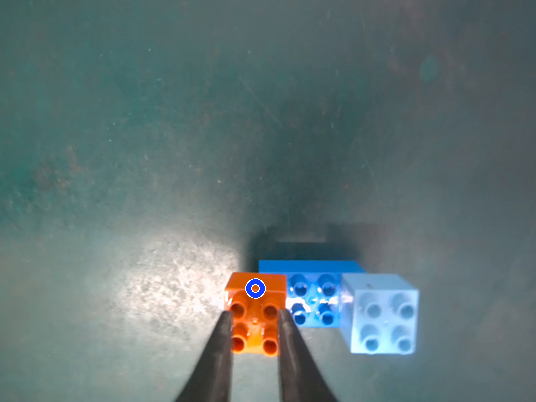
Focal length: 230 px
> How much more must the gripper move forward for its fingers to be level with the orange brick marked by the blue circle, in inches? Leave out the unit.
0.7
